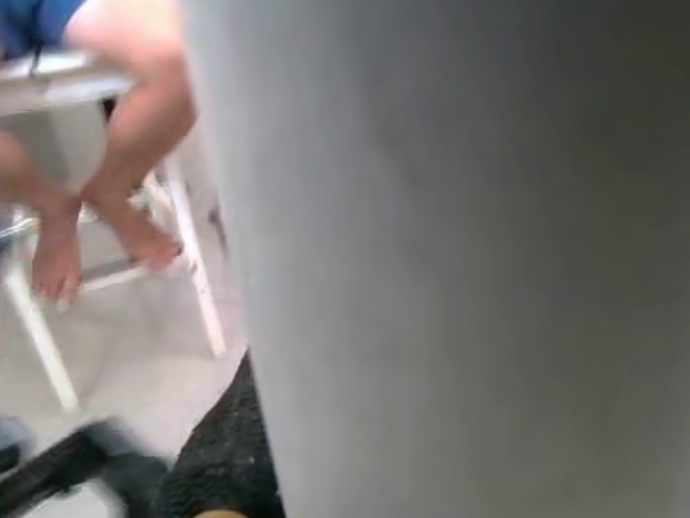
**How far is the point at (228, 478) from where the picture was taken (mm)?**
68 mm

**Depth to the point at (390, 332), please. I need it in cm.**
5.2 cm

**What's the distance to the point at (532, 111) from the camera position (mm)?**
41 mm

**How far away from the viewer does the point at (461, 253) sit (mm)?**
47 mm

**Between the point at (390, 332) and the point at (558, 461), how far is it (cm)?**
1.9 cm

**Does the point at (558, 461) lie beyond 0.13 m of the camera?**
no

